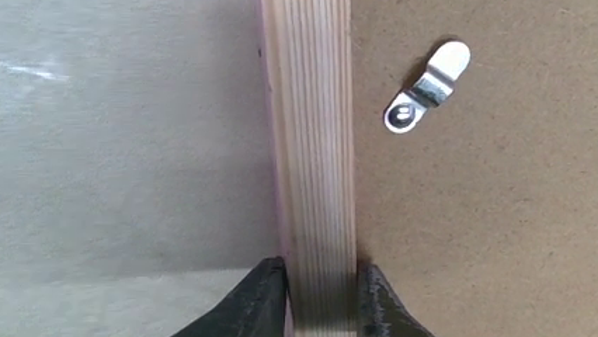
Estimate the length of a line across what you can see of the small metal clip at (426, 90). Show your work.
Physical size ≈ 2.5 cm
Edges: (392, 131), (465, 45)
Size in pixels = sqrt((465 - 392)^2 + (131 - 45)^2) = 113 px
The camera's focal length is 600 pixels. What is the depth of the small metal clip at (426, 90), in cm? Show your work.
Depth = focal length * physical size / size in pixels = 600 * 2.5 / 113 = 13.3 cm
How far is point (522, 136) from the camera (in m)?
0.15
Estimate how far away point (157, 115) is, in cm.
12.7
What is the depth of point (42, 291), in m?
0.14
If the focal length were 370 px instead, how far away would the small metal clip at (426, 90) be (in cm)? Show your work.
Depth = focal length * physical size / size in pixels = 370 * 2.5 / 113 = 8.2 cm
